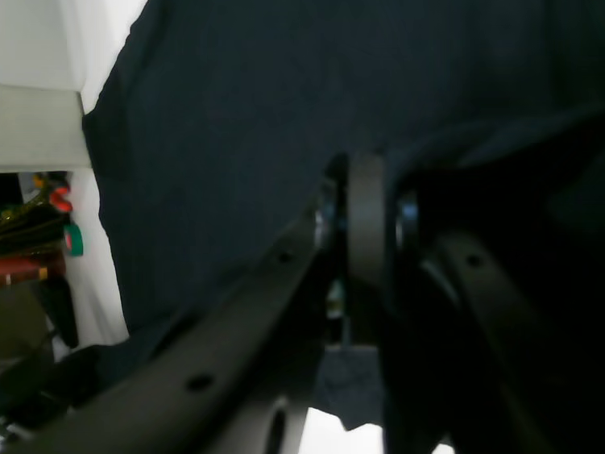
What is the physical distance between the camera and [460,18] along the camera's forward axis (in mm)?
156

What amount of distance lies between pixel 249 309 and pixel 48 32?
689 millimetres

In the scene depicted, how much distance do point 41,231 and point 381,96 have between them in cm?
81.7

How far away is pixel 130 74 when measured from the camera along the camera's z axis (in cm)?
47.4

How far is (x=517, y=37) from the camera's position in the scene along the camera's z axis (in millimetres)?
140

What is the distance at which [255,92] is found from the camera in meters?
0.270

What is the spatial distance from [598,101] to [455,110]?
5.3 cm

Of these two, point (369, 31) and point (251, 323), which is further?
point (369, 31)

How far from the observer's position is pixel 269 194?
0.275 metres

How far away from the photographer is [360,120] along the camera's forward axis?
0.675ft

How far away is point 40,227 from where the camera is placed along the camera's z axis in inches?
33.45

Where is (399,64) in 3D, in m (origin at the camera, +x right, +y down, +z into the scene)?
(0.041, -0.068, 0.182)

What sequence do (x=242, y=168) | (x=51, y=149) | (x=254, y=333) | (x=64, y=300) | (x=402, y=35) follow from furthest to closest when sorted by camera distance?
(x=64, y=300) > (x=51, y=149) > (x=242, y=168) > (x=402, y=35) > (x=254, y=333)

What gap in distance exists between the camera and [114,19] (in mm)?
498

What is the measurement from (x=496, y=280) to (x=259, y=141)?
22.0 cm

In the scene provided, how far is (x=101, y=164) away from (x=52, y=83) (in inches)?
5.12

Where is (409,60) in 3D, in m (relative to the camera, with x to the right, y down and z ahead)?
(0.045, -0.069, 0.178)

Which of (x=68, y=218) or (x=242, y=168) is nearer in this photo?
(x=242, y=168)

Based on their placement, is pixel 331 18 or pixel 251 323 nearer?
pixel 251 323

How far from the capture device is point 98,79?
0.579m

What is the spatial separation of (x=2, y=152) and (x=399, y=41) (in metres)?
0.575

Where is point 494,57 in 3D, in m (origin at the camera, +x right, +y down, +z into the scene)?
(0.068, -0.060, 0.147)

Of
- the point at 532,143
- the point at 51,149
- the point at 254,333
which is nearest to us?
the point at 254,333
